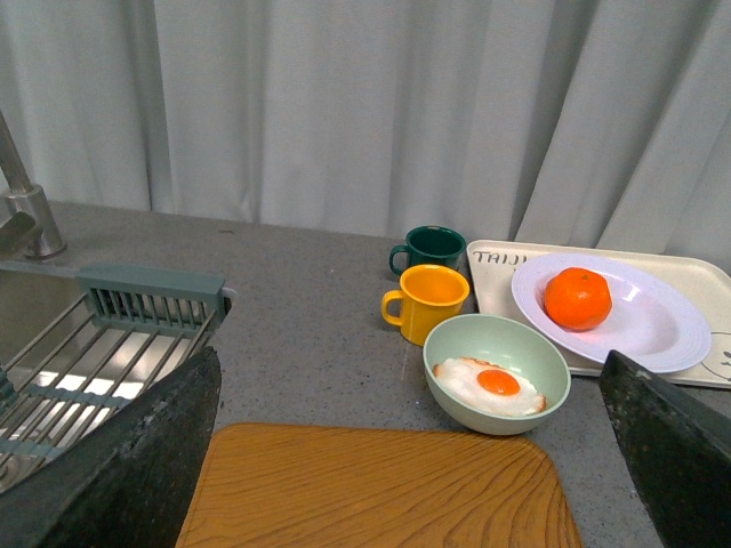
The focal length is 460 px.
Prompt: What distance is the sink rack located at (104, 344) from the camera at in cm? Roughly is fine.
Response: The sink rack located at (104, 344) sits 59 cm from the camera.

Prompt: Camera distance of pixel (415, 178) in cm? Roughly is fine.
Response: The distance from the camera to pixel (415, 178) is 67 cm.

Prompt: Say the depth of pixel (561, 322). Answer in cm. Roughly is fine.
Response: From the lens, pixel (561, 322) is about 53 cm away.

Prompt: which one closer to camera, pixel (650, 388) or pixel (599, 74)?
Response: Looking at pixel (650, 388) and pixel (599, 74), what sits nearer the lens is pixel (650, 388).

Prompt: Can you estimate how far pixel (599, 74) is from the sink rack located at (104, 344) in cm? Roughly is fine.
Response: Between the sink rack located at (104, 344) and pixel (599, 74), the distance is 70 cm.

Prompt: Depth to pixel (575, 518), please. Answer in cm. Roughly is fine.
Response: Pixel (575, 518) is at a depth of 35 cm.

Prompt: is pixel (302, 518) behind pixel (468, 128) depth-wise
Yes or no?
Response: no

